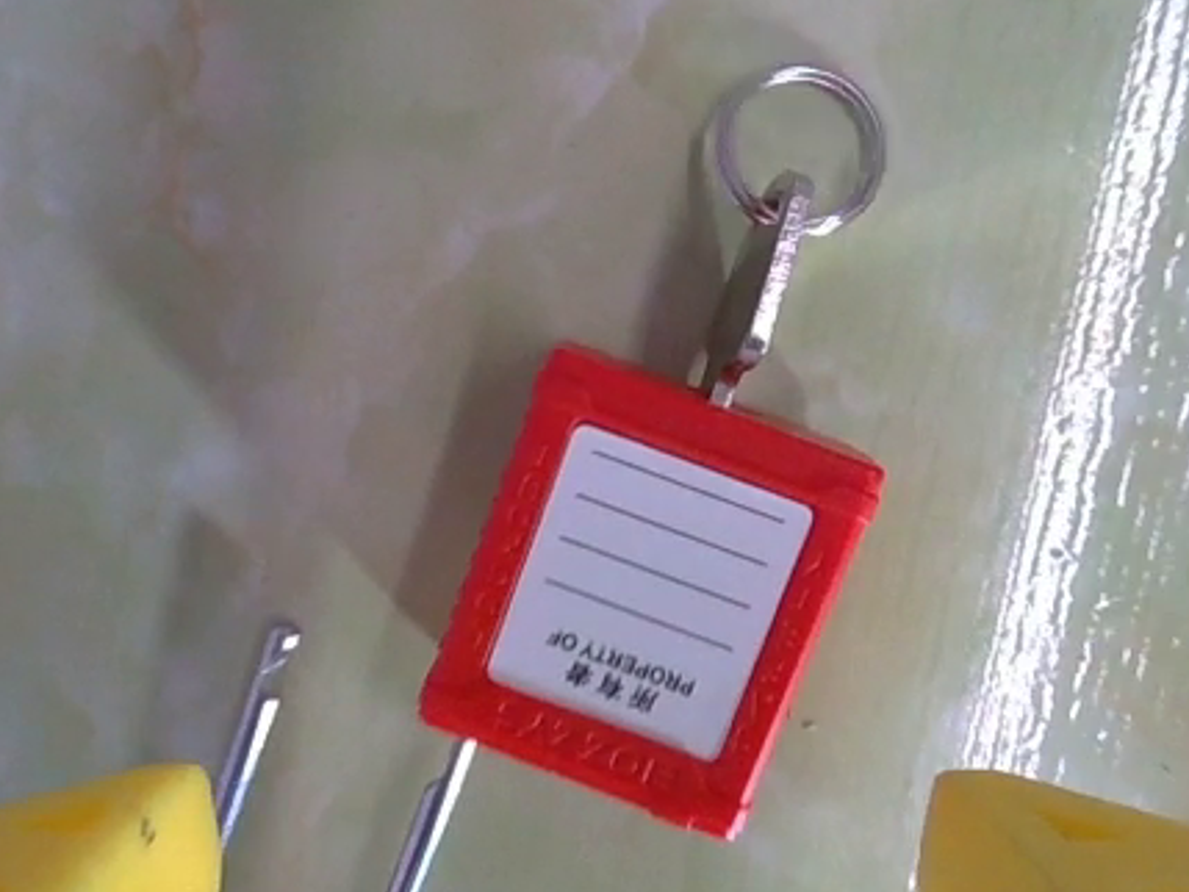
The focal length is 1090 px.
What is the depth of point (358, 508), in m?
0.140
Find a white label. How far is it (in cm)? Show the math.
Pixel: (661, 555)
Endpoints: (602, 718), (696, 466)
Span in pixels = √((696 − 602)² + (718 − 466)²) = 269 px
Physical span ≈ 3.0 cm
Depth = focal length × physical span ÷ span in pixels = 1090 × 3.0 ÷ 269 = 12.2 cm
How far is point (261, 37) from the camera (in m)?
0.137
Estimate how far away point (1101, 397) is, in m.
0.133
